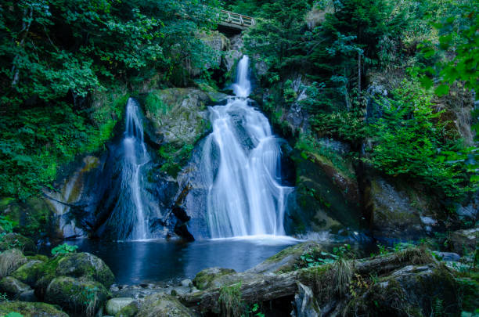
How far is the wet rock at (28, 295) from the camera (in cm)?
374.4
